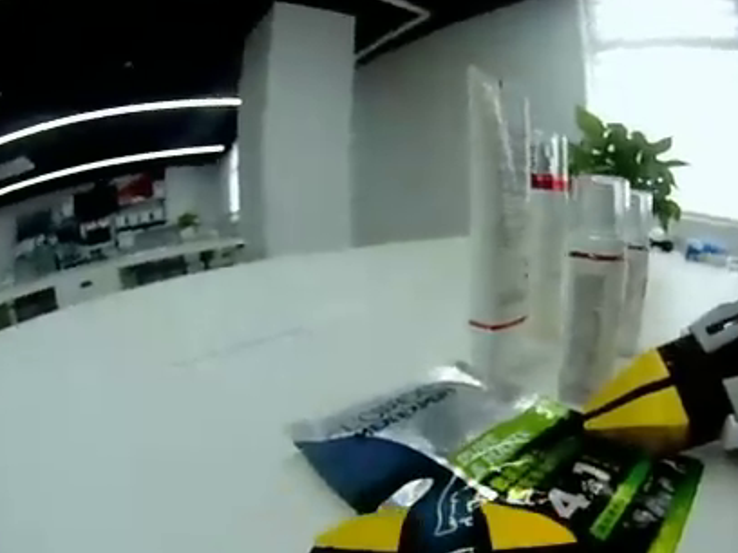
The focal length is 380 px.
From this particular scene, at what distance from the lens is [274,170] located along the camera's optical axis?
8.260ft

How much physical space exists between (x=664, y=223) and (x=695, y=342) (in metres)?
0.879

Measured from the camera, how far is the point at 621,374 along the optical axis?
0.447ft

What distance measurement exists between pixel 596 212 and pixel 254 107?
2.883 metres

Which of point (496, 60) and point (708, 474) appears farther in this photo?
point (496, 60)

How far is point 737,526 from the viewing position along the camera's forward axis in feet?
0.215

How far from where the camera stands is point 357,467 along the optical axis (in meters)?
0.144

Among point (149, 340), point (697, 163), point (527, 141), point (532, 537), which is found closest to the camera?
point (532, 537)

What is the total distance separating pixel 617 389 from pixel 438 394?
0.096m

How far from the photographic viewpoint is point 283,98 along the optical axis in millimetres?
2466

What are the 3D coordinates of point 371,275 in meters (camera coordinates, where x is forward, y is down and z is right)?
(0.601, -0.001, 0.004)

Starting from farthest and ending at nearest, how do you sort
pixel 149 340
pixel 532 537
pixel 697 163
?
pixel 697 163 > pixel 149 340 > pixel 532 537

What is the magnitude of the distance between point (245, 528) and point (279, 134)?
8.811ft

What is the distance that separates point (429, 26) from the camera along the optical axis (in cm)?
295.5

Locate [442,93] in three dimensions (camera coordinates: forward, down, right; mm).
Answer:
(2975, -1590, 553)

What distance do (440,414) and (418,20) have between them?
353.7 centimetres

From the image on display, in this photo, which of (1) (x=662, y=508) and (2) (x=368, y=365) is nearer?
(1) (x=662, y=508)

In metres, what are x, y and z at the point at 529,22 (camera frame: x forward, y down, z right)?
(2.230, -1.971, 1.058)

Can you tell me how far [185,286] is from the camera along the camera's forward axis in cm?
67.2

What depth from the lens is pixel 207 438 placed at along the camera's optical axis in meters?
0.178

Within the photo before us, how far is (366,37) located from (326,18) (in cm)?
87.6

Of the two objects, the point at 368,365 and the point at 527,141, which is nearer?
the point at 527,141

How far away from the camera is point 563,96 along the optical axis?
213.9 centimetres
